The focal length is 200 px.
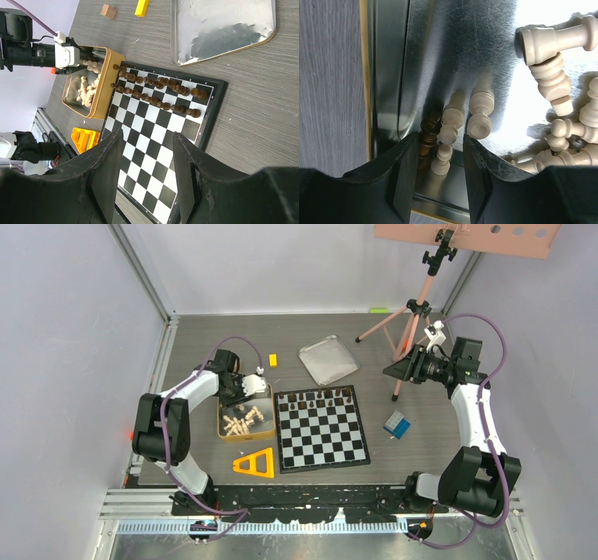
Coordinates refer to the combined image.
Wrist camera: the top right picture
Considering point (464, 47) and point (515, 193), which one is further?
point (464, 47)

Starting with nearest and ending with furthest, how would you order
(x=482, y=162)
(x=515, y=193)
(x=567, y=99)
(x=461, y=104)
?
1. (x=515, y=193)
2. (x=482, y=162)
3. (x=567, y=99)
4. (x=461, y=104)

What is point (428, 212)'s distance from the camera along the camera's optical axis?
0.141 metres

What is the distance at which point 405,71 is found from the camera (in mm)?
136

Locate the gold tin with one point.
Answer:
(386, 70)

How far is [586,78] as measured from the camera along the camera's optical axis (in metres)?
0.117

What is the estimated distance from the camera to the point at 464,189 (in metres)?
0.163

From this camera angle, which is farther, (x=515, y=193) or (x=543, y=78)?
(x=543, y=78)

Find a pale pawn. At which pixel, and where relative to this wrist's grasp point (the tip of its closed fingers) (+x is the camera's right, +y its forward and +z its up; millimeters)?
[444,154], offset (3, 7, -14)

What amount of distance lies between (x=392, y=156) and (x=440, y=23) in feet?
0.257

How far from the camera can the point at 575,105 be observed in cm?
12.6

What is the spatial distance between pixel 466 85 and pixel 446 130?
3.3cm

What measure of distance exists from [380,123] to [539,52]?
9.3 cm

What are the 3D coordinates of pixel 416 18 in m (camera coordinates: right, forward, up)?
(-0.019, 0.117, 0.054)

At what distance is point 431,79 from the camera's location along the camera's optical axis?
13.7 centimetres

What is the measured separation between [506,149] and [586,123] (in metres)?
0.058

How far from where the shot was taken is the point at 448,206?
0.148 metres

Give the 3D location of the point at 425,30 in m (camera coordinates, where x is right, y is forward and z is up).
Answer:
(-0.014, 0.120, 0.048)

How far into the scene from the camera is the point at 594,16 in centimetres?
10.0
